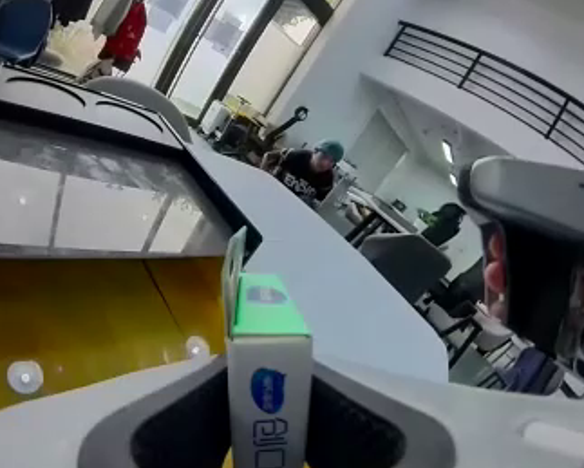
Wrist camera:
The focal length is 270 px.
Q1. Estimate how far the point at 185,49 lies from the point at 382,103 in the physical scene. (Unit: meters) Round it. Leave out the unit.
A1. 4.4

Q2. Give the depth of the point at 348,29 relative to the camera. (Unit: meters) Round it. Leave out the unit.
A2. 3.8

Q3. Tell me how far it is between the point at 346,271 and the point at 366,20. (Unit: meters) Round it. Leave out the unit.
A3. 5.2

Q4. Can you tell how far the point at 382,103 is from the camera, in meters? Round it. Leave out the unit.
A4. 5.7

Q5. Pick the farther one: the point at 474,129 or the point at 346,271.
A5. point at 474,129

